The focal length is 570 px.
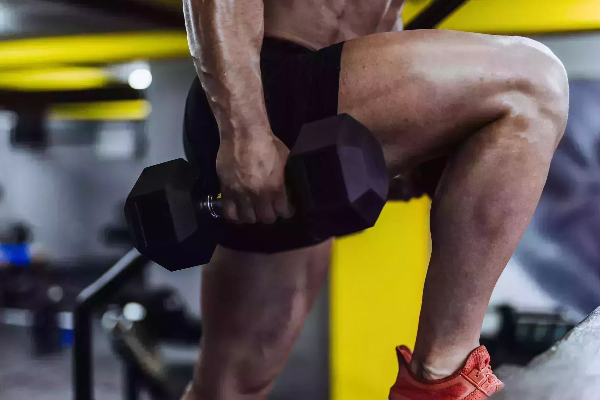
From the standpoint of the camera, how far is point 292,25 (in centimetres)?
77

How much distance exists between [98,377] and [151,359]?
2077 millimetres

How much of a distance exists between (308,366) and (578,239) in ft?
6.82

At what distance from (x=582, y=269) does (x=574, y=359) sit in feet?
12.7

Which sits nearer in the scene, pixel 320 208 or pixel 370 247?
pixel 320 208

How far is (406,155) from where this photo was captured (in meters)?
0.63

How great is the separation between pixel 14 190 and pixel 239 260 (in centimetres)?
819

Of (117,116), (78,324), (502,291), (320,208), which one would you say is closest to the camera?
(320,208)

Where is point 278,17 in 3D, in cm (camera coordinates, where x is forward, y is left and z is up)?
(77, 3, 25)

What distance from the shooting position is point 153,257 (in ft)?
2.09

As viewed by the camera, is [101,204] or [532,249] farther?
[101,204]

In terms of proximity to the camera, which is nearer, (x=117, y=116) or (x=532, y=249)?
(x=532, y=249)

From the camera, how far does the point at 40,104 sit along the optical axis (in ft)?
16.9

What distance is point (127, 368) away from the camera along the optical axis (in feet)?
11.3

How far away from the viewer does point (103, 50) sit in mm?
3111

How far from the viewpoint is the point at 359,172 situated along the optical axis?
0.52 metres

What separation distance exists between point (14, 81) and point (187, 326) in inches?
119

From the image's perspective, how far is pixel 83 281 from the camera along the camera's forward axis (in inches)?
283

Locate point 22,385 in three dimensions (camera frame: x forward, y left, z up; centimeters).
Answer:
(474, 235, -157)

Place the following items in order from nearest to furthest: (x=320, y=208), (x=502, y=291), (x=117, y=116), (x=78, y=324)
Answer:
1. (x=320, y=208)
2. (x=78, y=324)
3. (x=502, y=291)
4. (x=117, y=116)

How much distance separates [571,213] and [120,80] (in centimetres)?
391

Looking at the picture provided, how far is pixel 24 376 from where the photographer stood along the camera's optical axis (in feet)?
16.3

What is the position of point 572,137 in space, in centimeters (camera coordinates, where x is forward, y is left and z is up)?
(390, -187, 43)
